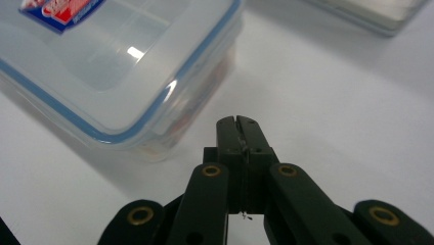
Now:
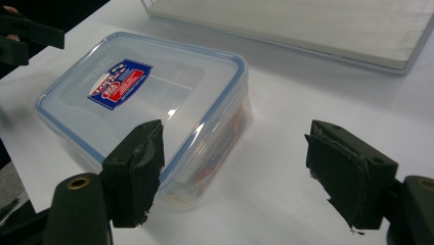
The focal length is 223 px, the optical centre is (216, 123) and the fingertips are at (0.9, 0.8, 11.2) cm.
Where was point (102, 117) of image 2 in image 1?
[46, 44]
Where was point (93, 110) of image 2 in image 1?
[31, 32]
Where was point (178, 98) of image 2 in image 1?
[151, 34]
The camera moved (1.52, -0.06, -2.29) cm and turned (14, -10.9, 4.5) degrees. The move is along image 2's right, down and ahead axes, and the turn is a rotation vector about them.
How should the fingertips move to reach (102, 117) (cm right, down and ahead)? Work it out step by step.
Match in image 1: (46, 44)
Lens distortion: small
With the camera's turn undone = (46, 44) rotated by (-14, 10.9, -4.5) degrees = (108, 117)
Parallax in x = 108 - 102 = 6 px, too small to triangulate
Depth ≈ 17.4 cm
Right of the camera = (x - centre x) * depth / focal length = (102 - 216) * 17.4 / 223 = -8.9 cm
Down from the camera = (y - centre y) * depth / focal length = (117 - 123) * 17.4 / 223 = -0.5 cm
From the fingertips = (right, down, depth) - fingertips = (-8.9, -0.5, 17.4) - (0.9, 0.8, 11.2) = (-9.8, -1.3, 6.2) cm
Would the fingertips close on that exact spot? no
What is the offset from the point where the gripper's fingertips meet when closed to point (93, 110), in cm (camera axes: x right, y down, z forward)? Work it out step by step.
Match in image 1: (31, 32)
Lens distortion: small
With the camera's turn undone = (31, 32) rotated by (-14, 10.9, -4.5) degrees = (98, 108)
Parallax in x = 98 - 93 = 5 px, too small to triangulate
Depth ≈ 18.2 cm
Right of the camera = (x - centre x) * depth / focal length = (93 - 216) * 18.2 / 223 = -10.0 cm
Down from the camera = (y - centre y) * depth / focal length = (110 - 123) * 18.2 / 223 = -1.1 cm
From the fingertips = (right, down, depth) - fingertips = (-10.0, -1.1, 18.2) - (0.9, 0.8, 11.2) = (-10.9, -1.9, 7.0) cm
Would the fingertips close on that exact spot? no
